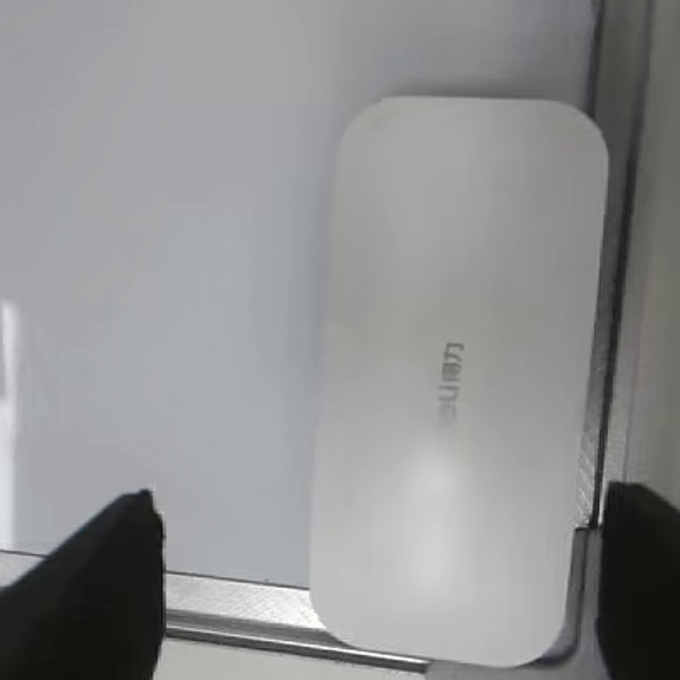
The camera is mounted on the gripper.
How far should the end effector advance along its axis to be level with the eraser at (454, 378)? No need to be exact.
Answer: ~79 millimeters.
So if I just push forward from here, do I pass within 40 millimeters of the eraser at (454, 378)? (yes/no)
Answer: Yes.
